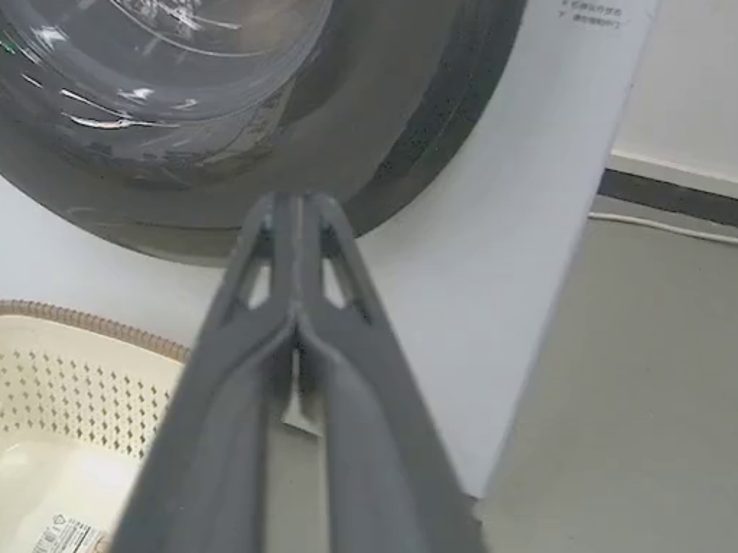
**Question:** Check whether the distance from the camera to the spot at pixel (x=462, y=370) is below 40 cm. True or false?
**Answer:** False.

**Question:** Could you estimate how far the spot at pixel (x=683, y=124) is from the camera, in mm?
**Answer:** 936 mm.

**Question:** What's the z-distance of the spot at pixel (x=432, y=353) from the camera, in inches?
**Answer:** 21.4 in.

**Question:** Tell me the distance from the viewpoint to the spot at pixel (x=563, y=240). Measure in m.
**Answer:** 0.444 m.

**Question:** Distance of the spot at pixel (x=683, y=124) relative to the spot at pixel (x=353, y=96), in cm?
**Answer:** 69.5 cm.

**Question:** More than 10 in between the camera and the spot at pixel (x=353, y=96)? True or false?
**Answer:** True.

